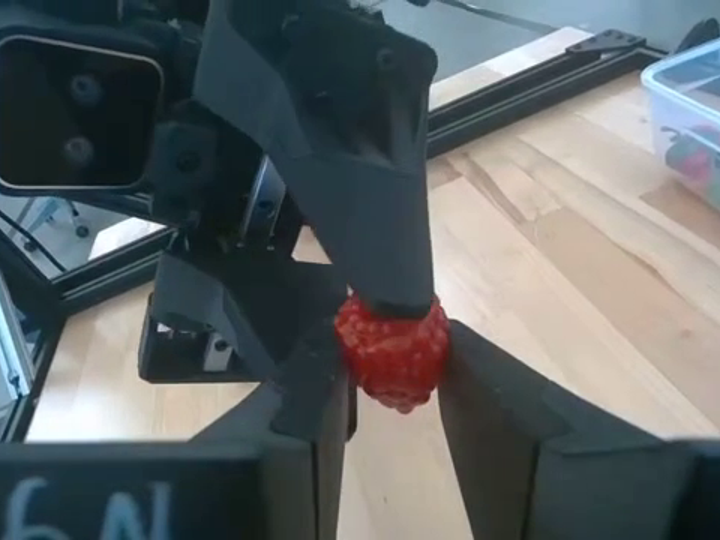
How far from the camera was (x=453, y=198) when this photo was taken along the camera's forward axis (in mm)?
474

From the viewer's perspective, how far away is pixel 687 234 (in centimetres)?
35.0

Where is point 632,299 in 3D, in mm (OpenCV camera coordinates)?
(180, 19, 325)

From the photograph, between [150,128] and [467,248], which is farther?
[467,248]

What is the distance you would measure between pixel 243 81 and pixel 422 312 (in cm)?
6.7

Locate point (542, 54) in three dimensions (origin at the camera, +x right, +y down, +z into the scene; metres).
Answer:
(0.229, -0.271, 0.613)

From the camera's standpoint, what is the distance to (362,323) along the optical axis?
95 mm

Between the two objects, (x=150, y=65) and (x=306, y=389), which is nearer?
(x=306, y=389)

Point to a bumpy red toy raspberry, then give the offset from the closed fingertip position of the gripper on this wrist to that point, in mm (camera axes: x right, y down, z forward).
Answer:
(390, 350), offset (-2, -3, -18)

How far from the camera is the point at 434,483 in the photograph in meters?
0.276

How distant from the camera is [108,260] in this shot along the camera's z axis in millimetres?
553

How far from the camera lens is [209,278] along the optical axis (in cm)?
14.8

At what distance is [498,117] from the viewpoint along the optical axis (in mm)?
536

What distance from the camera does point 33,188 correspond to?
12.6cm

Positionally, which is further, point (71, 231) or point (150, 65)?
point (71, 231)

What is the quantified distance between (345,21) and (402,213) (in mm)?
55

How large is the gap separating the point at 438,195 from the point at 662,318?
0.765ft

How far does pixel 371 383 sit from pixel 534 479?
0.037 metres
